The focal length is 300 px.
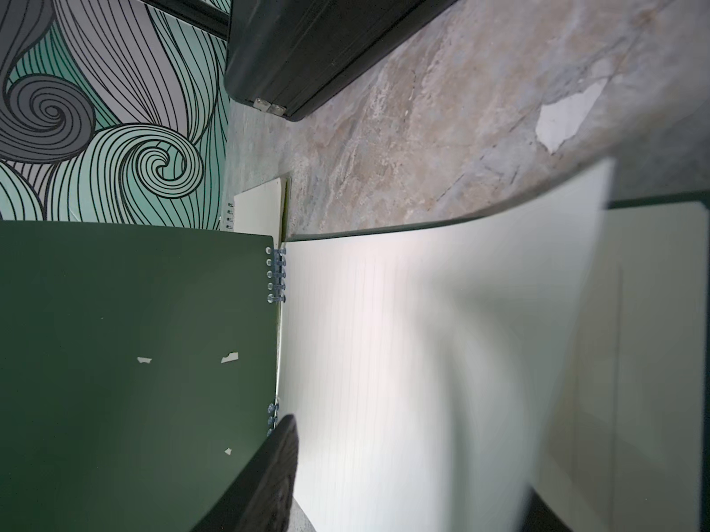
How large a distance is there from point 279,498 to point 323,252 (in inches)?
5.79

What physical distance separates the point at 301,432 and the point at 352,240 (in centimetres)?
14.1

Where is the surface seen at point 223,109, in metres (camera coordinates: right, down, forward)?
(-0.248, -0.279, 0.586)

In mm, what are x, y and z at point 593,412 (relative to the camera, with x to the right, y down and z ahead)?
(67, 38, 80)

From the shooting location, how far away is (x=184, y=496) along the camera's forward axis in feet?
0.676

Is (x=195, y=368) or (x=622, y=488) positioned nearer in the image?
(x=622, y=488)

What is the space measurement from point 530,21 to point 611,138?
5.3 cm

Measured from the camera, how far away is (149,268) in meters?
0.200

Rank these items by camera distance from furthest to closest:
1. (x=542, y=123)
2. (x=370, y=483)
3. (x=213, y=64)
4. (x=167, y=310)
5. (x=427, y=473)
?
(x=213, y=64) > (x=167, y=310) > (x=370, y=483) > (x=427, y=473) > (x=542, y=123)

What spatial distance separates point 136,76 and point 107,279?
1.630 ft

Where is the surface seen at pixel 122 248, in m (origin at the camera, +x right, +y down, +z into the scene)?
(-0.140, -0.010, 0.191)

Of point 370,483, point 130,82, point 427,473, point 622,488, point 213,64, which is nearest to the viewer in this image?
point 622,488

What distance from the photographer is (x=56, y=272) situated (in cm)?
17.3

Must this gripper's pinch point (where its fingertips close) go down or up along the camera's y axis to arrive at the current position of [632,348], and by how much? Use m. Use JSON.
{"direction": "up", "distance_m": 0.030}

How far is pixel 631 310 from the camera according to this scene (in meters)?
0.074

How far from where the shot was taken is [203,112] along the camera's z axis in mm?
568

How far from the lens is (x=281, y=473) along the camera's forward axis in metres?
0.082

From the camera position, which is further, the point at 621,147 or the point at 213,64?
the point at 213,64

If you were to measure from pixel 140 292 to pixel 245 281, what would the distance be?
0.066 meters

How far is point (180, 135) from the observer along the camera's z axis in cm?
55.4

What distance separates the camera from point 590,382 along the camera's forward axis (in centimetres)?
8.1

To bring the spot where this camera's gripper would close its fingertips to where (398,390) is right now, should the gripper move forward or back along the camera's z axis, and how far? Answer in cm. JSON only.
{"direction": "forward", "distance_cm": 4.8}

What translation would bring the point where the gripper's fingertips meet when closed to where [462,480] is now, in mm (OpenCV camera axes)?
(35, 27, 17)

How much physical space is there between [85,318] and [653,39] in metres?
0.268

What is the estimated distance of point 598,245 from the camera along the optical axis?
0.081 metres

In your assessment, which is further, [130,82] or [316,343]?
[130,82]

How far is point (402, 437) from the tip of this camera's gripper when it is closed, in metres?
0.054
